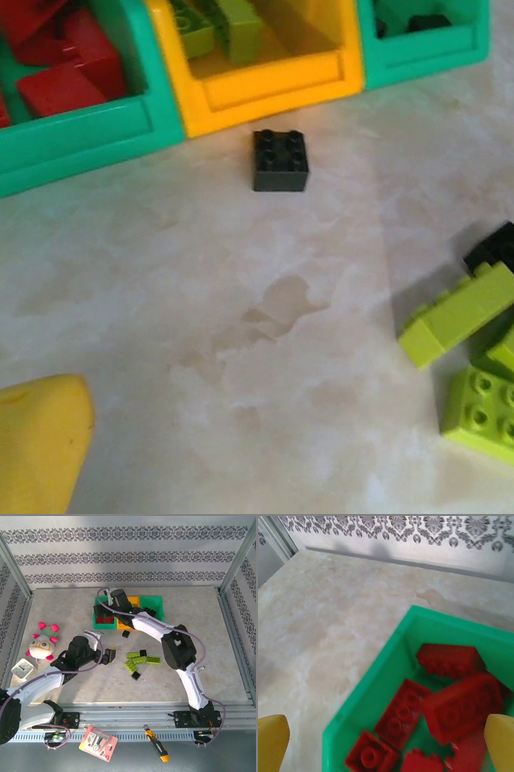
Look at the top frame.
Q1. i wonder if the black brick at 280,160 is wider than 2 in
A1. No

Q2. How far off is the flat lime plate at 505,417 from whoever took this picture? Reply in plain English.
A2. About 8.5 in from the camera.

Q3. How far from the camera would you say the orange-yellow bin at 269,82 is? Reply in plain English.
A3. Approximately 10.7 in.

